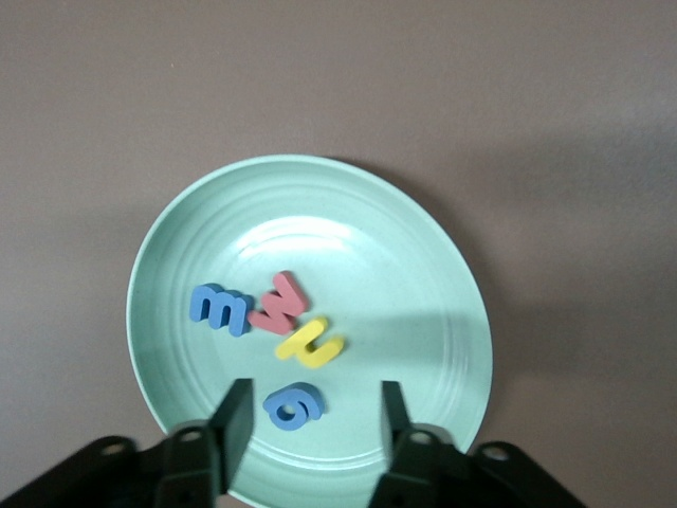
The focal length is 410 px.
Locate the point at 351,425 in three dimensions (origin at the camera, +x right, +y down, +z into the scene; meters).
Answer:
(0.006, 0.096, 0.235)

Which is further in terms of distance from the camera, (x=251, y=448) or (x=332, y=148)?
(x=251, y=448)

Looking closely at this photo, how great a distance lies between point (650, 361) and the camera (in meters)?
0.20

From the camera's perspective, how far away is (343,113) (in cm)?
21.1

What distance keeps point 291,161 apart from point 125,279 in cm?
14.8

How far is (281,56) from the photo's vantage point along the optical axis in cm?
21.5

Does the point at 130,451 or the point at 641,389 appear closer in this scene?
the point at 130,451

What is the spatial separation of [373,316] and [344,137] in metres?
0.10

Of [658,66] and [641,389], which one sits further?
[641,389]

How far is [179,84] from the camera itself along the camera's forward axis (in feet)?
0.76

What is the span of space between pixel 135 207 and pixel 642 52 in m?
0.28

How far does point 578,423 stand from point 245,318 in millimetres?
186

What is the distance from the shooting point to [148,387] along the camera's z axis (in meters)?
0.24

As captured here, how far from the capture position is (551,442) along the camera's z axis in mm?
215

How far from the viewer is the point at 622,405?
0.667 ft

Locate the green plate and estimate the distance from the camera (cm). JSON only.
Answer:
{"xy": [423, 266], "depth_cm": 20.1}

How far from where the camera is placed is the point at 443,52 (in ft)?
0.64

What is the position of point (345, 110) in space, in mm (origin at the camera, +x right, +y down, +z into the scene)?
(2, -76, 211)
